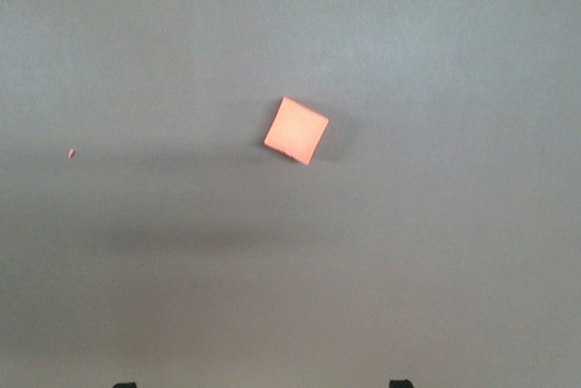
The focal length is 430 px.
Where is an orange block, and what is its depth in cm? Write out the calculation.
Location: (298, 126)
Endpoints: (284, 153), (307, 107)
Size in pixels = √((307 - 284)² + (153 - 107)²) = 51 px
Real size ≈ 6.3 cm
Depth = focal length × real size / size in pixels = 430 × 6.3 / 51 = 53.1 cm
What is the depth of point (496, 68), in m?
0.55
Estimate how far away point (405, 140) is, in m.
0.58
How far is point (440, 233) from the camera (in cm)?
61.7
